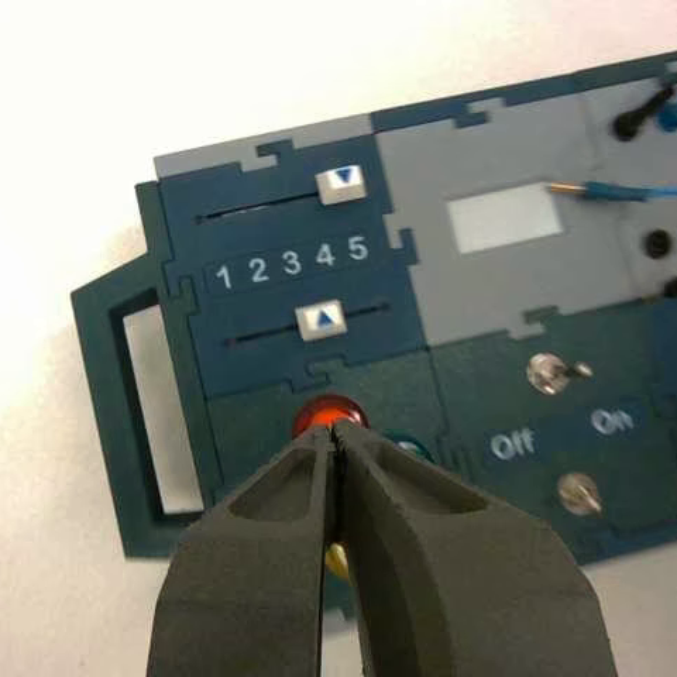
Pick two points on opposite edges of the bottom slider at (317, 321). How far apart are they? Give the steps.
Physical span ≈ 2.0 cm
Edge pixels: (297, 326), (343, 316)
Apparent span = √((343 - 297)² + (326 - 316)²) = 47 px
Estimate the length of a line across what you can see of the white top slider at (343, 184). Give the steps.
Physical span ≈ 1.9 cm
Edge pixels: (318, 190), (364, 180)
Apparent span = √((364 - 318)² + (190 - 180)²) = 47 px
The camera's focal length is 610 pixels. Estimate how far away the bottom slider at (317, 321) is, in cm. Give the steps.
Depth = focal length · physical span / apparent span = 610 · 2.0 / 47 = 26.0 cm
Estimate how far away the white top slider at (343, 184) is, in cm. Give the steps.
Depth = focal length · physical span / apparent span = 610 · 1.9 / 47 = 24.7 cm
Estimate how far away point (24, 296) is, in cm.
34.8
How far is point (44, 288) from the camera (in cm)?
34.9
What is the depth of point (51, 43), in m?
0.36
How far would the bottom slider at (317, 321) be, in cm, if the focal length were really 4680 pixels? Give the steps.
Depth = focal length · physical span / apparent span = 4680 · 2.0 / 47 = 199.1 cm
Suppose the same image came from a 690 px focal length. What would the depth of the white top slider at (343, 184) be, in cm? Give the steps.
Depth = focal length · physical span / apparent span = 690 · 1.9 / 47 = 27.9 cm
